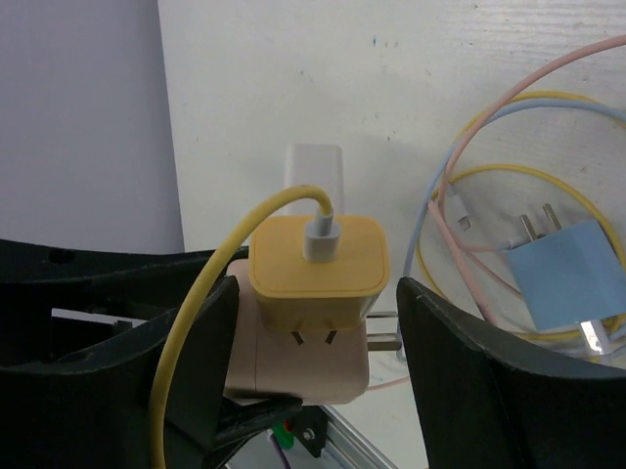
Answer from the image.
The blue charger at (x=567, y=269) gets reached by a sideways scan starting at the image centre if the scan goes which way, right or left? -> Right.
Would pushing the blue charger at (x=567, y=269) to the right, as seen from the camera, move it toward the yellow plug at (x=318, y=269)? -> No.
